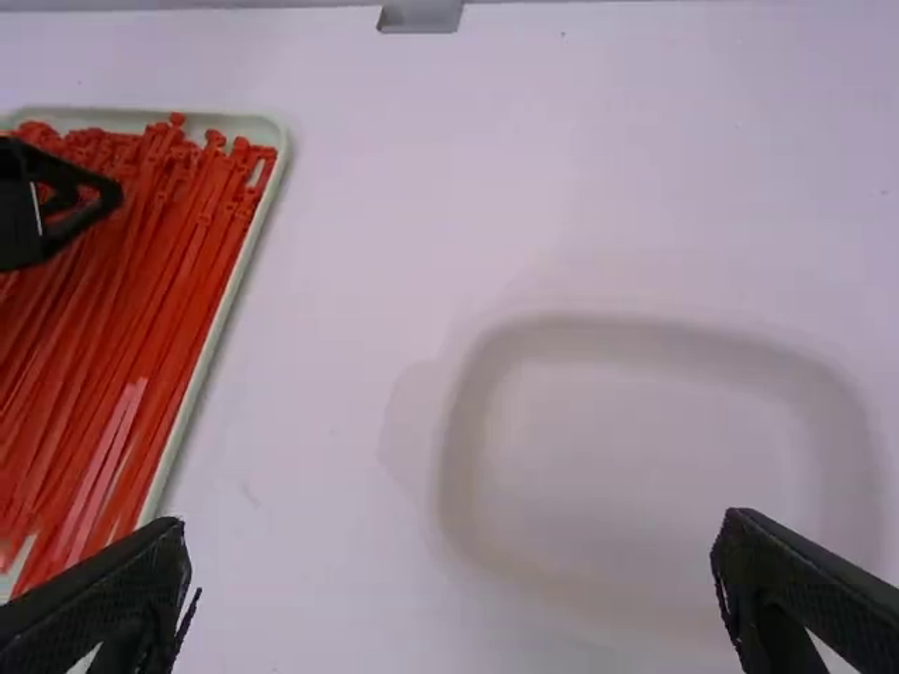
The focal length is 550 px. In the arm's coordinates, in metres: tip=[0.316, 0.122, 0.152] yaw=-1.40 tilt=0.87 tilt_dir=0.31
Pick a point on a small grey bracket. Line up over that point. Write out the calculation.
Small grey bracket: at (413, 21)
Going straight down, the gripper lands at: (519, 566)
Gap right in the picture ≈ -0.060 m
Gap up in the picture ≈ 0.390 m
Picture right, in the arm's axes = (cos(yaw), sin(yaw)) = (cos(-1.40), sin(-1.40)) = (0.170, -0.985)
Picture up, in the arm's axes = (-sin(yaw), cos(yaw)) = (0.985, 0.170)
Move = gap right × picture right + gap up × picture up = -0.060 × (0.170, -0.985) + 0.390 × (0.985, 0.170) = (0.374, 0.125) m
New position = tip + move = (0.316, 0.122) + (0.374, 0.125) = (0.690, 0.247) m
Length of the move = √(0.374² + 0.125²) = 0.394 m
Lined up already (within 0.02 m)? 0.394 ≥ 0.02, so no
